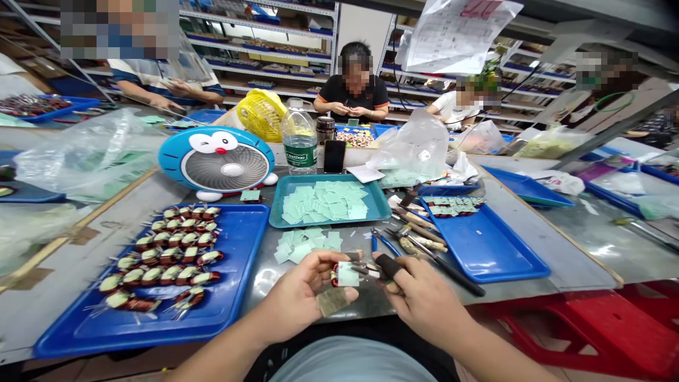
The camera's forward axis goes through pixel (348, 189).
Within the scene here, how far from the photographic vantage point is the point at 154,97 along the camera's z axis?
825mm

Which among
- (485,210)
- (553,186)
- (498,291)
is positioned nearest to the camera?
(498,291)

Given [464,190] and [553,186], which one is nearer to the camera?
[464,190]

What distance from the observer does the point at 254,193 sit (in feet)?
1.589

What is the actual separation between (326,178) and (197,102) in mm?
1144

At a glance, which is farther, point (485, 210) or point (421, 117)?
point (485, 210)

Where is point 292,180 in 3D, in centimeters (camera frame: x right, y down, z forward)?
(-19.7, -4.0, 59.2)

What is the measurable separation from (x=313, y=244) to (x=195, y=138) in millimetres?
404

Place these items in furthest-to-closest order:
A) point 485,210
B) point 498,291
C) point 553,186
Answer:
point 553,186 > point 485,210 > point 498,291

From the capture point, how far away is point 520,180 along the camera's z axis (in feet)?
2.704

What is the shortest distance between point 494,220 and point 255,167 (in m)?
0.802

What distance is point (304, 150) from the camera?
52.1 centimetres

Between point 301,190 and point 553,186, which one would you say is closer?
point 301,190

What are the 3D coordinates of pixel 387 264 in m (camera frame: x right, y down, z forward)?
(0.058, 0.148, 0.248)

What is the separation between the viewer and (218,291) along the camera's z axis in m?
0.333

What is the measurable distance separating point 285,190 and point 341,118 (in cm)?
142.4

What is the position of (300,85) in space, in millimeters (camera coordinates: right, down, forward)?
(-537, -1550, 1885)

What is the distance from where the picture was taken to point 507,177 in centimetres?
82.2

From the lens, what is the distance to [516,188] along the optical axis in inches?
32.50

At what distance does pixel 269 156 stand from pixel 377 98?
106.2 cm

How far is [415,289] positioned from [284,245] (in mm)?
311

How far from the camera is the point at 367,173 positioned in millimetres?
607

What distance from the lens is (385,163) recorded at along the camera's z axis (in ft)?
1.723
